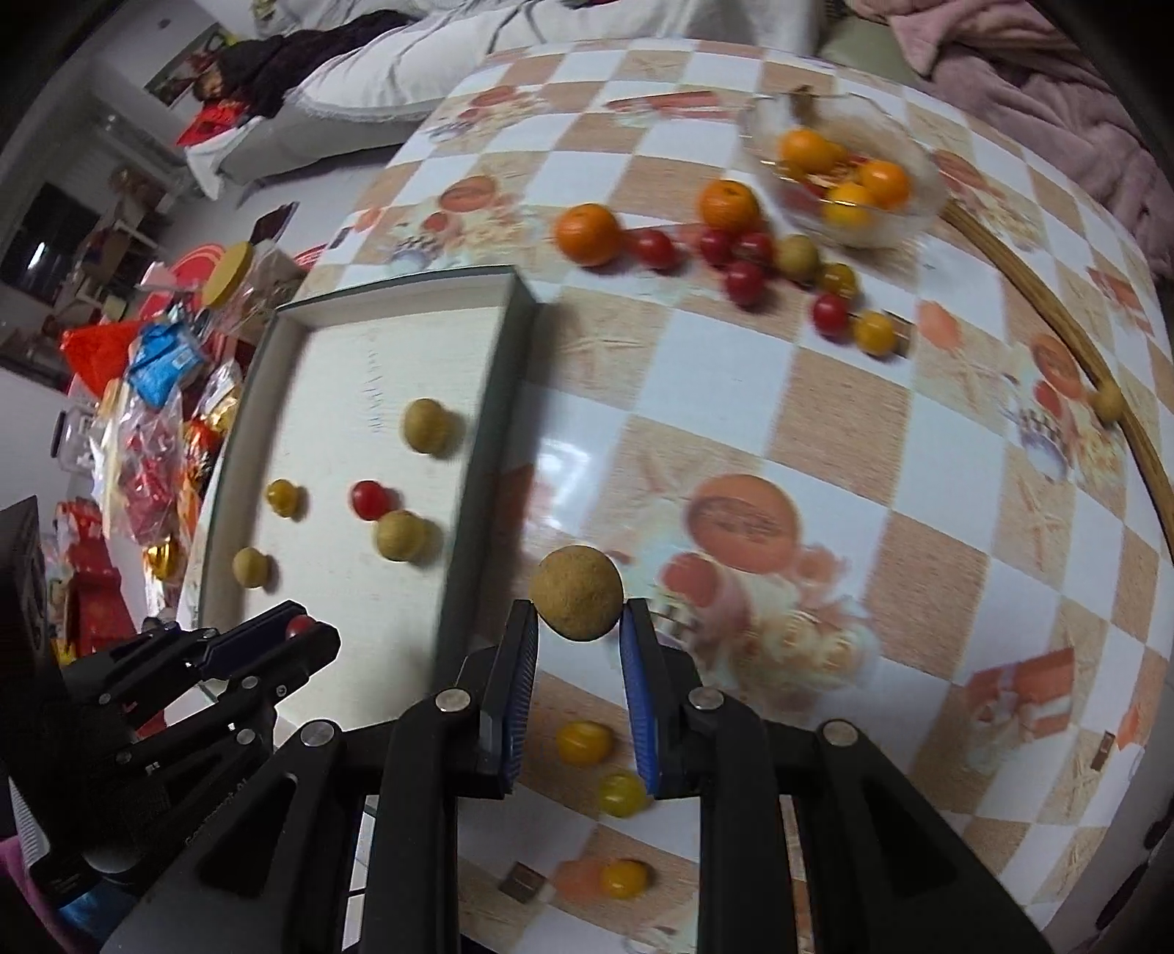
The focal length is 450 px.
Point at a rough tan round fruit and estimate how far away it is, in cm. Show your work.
Pixel: (577, 588)
Edges: (544, 558), (613, 626)
Size in pixels = sqrt((613 - 544)**2 + (626 - 558)**2) = 97 px
True size ~ 2.5 cm
Depth = focal length * true size / size in pixels = 450 * 2.5 / 97 = 11.6 cm
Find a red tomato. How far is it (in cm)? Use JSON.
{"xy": [743, 276], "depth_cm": 18.7}
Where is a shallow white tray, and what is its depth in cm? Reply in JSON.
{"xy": [340, 362], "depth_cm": 26.8}
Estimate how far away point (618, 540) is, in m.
0.200
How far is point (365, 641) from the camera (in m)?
0.221
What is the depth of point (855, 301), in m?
0.188
